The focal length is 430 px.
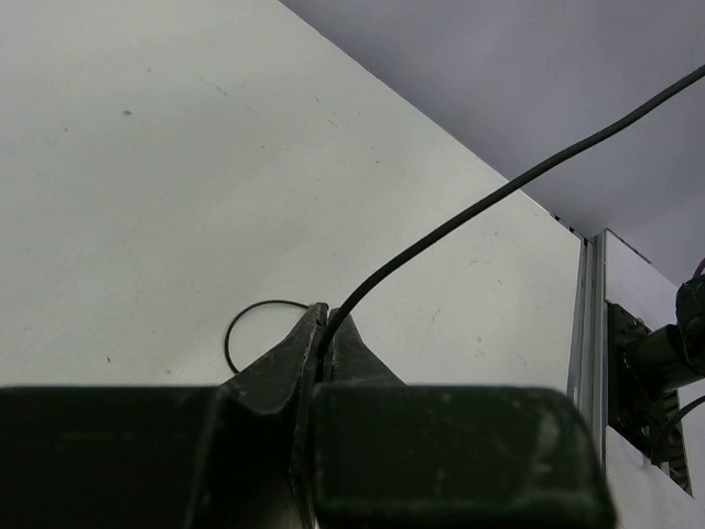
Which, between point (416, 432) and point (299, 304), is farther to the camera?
point (299, 304)

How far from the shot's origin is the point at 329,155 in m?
0.48

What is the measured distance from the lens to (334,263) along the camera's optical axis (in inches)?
15.08

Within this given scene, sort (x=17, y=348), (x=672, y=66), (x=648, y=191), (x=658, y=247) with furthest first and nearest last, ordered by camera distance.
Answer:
1. (x=658, y=247)
2. (x=648, y=191)
3. (x=672, y=66)
4. (x=17, y=348)

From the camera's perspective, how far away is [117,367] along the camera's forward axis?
0.826 ft

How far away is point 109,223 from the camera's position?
30.4 cm

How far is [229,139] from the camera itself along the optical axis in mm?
415

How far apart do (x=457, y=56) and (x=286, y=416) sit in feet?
2.33

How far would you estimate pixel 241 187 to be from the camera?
38.6 cm

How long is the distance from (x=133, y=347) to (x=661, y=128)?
2.304ft

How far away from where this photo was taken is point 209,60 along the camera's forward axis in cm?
47.7

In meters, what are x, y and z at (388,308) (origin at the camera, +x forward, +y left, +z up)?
(0.381, -0.039, -0.035)

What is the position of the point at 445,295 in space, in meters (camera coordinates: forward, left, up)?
(0.428, -0.100, -0.027)

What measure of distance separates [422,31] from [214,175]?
0.45m

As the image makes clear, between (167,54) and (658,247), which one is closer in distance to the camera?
(167,54)

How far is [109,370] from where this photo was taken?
9.79 inches

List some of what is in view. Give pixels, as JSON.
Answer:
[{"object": "thin black cord", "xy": [497, 194]}]

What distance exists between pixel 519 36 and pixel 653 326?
44.5 centimetres
